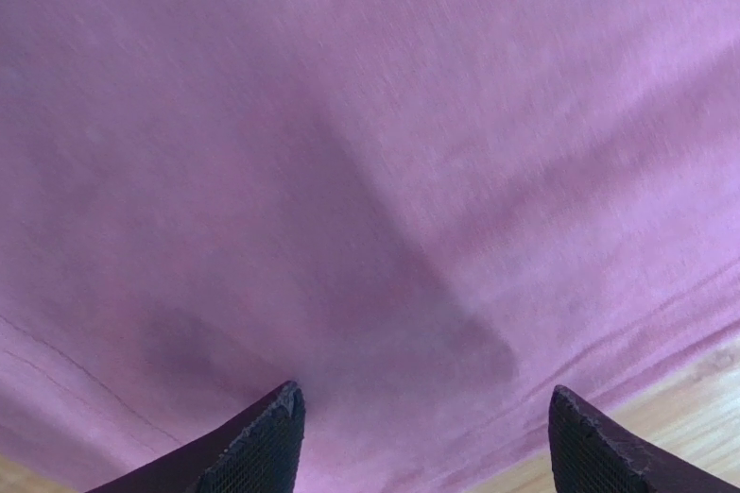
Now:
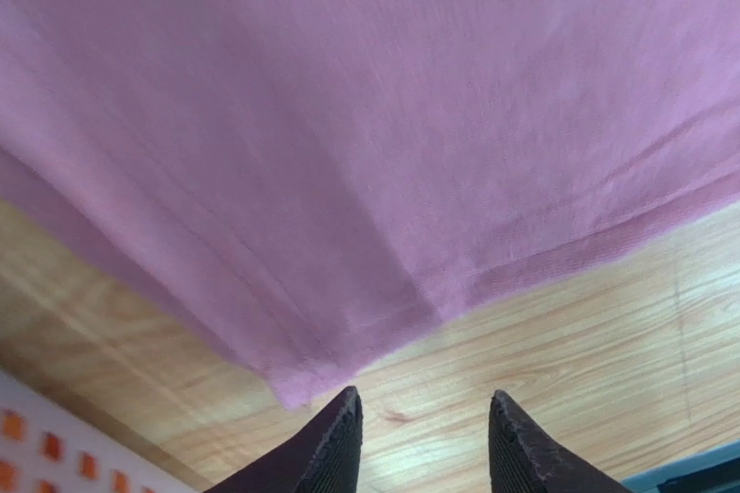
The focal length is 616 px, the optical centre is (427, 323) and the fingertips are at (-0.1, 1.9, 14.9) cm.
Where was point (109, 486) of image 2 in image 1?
out of view
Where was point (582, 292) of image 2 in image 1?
[540, 470]
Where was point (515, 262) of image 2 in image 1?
[471, 464]
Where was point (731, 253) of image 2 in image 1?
[657, 423]
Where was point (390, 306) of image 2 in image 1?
out of view
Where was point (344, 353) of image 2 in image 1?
out of view
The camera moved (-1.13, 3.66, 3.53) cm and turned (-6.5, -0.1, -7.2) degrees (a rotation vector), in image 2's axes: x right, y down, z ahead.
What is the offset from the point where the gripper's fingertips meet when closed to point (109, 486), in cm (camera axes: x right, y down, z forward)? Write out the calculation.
Same point in image 1: out of view, so can't triangulate
Estimated depth ≈ 14.9 cm
Right of the camera = (x - centre x) * depth / focal length = (109 - 427) * 14.9 / 616 = -7.7 cm
Down from the camera = (y - centre y) * depth / focal length = (486 - 323) * 14.9 / 616 = 3.9 cm
From the fingertips = (right, down, depth) - fingertips = (-7.7, 3.9, 14.9) - (-0.1, 1.9, 14.9) = (-7.6, 2.0, 0.0) cm
Would the fingertips close on that exact spot? no
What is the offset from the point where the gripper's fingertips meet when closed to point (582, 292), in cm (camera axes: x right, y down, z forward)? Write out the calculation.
Same point in image 1: (540, 470)
Lens distortion: small
Without the rotation = (540, 470) rotated by (6.5, 0.1, 7.2) degrees = (524, 411)
Shift in y = 411 - 292 = 119 px
Pixels from centre = 411 - 323 = 88 px
Depth = (focal length * move down - pixels from centre * move ahead) / shift = (616 * 3.66 - 88 * 3.53) / 119 = (2254.56 - 310.64) / 119 = 1943.92 / 119 = 16.3 cm
Right of the camera = (x - centre x) * depth / focal length = (582 - 427) * 16.3 / 616 = 4.1 cm
Down from the camera = (y - centre y) * depth / focal length = (292 - 323) * 16.3 / 616 = -0.8 cm
From the fingertips = (right, down, depth) - fingertips = (4.1, -0.8, 16.3) - (-0.1, 1.9, 14.9) = (4.2, -2.7, 1.4) cm
Would the fingertips close on that exact spot? no
